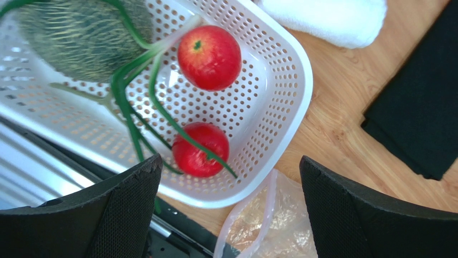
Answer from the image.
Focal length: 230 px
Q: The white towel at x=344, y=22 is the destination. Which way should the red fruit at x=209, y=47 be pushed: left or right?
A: right
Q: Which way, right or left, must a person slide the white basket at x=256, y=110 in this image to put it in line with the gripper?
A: left
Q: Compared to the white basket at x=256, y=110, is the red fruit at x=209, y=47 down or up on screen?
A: up
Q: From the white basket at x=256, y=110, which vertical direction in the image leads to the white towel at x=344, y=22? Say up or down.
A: up
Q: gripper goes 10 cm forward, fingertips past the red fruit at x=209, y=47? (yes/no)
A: no
